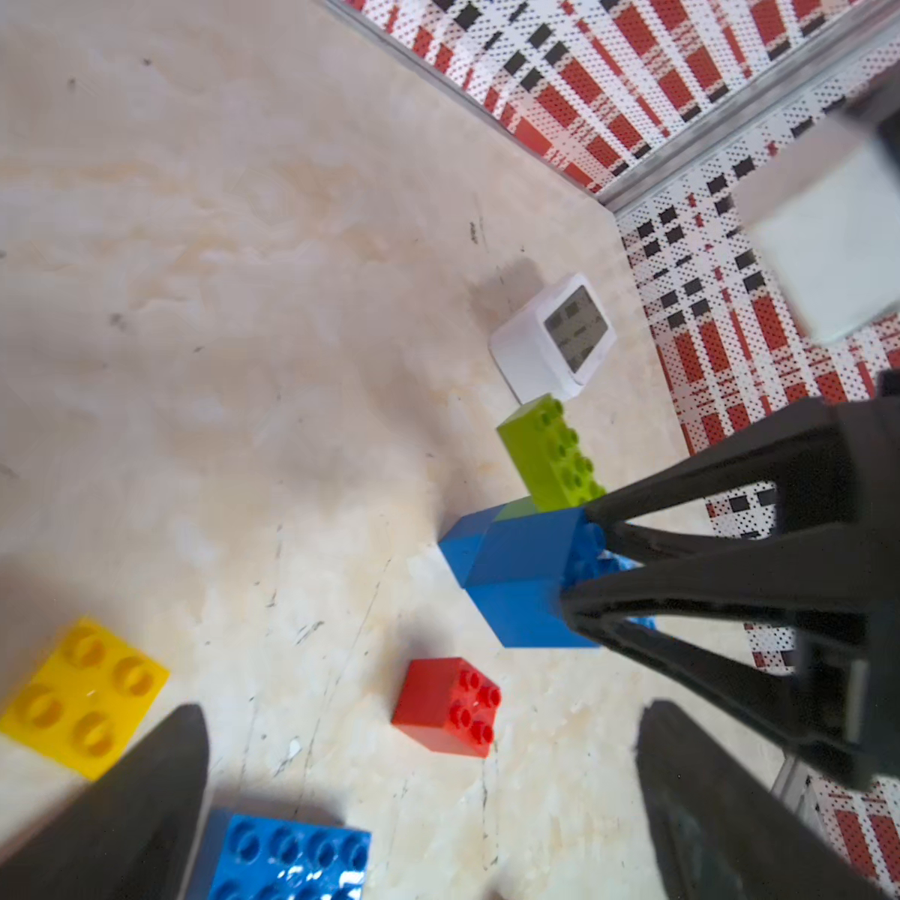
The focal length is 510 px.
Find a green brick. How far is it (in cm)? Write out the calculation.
Pixel: (542, 442)
Opposite edges: (519, 472), (578, 442)
Size in the image = √((578 - 519)² + (472 - 442)²) = 66 px
True size ≈ 3.3 cm
Depth = focal length · true size / size in the image = 510 · 3.3 / 66 = 25.5 cm
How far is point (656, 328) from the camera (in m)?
0.748
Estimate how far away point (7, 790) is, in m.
0.155
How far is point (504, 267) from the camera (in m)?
0.469
